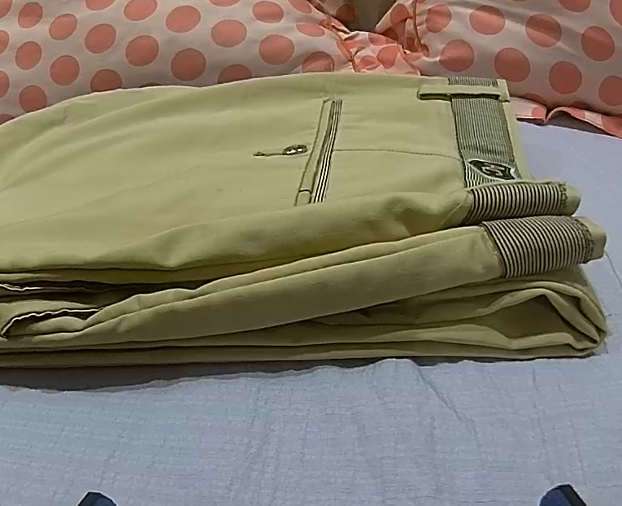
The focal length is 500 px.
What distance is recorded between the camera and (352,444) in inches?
4.87

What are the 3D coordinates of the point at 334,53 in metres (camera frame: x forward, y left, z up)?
(0.405, -0.018, 0.172)

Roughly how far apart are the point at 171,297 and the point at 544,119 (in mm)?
325

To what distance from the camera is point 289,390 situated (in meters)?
0.141

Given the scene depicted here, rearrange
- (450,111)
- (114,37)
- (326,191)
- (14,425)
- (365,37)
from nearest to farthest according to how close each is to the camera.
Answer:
(14,425), (326,191), (450,111), (114,37), (365,37)

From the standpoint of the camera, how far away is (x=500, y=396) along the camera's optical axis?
13.5cm

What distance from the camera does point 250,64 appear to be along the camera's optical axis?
0.388 metres

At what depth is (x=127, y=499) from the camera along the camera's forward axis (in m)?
0.111

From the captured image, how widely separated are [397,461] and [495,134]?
7.49 inches

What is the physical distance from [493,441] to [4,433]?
0.485ft

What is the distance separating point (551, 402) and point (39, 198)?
0.784 ft

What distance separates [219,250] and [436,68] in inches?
11.90

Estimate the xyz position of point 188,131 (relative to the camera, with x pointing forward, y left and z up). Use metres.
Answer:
(0.261, 0.066, 0.067)

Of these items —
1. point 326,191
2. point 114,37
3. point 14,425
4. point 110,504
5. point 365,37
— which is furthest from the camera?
point 365,37

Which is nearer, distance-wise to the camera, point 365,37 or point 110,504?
point 110,504

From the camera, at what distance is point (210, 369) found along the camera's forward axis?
0.487ft

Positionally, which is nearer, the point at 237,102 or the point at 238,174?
the point at 238,174

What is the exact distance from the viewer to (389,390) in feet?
0.456

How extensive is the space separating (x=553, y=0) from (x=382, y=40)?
0.540ft

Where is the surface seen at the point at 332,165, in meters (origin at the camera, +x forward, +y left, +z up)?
(0.221, -0.009, 0.039)

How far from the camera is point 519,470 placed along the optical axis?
0.113m

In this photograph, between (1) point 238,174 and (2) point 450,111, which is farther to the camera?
(2) point 450,111

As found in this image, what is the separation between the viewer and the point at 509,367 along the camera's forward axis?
0.472ft
